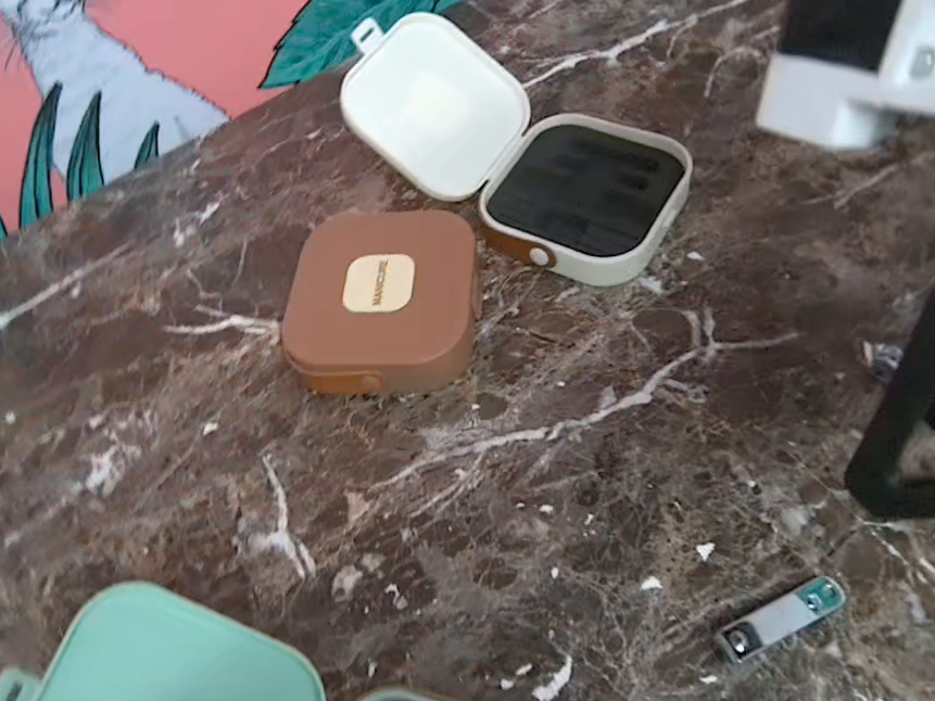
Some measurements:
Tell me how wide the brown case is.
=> 4.3 inches
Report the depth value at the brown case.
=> 16.0 inches
